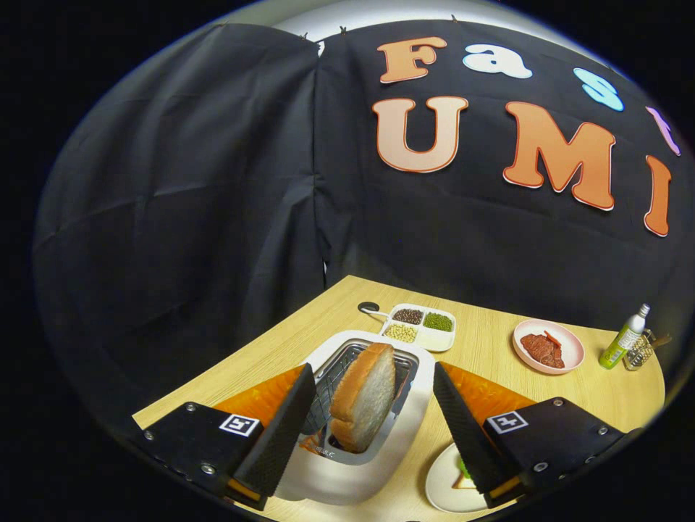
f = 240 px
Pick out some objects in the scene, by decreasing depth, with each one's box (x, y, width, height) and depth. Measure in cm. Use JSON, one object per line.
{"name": "white divided tray", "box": [379, 303, 78, 49], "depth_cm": 47.4}
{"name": "red meat", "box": [521, 334, 43, 34], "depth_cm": 39.2}

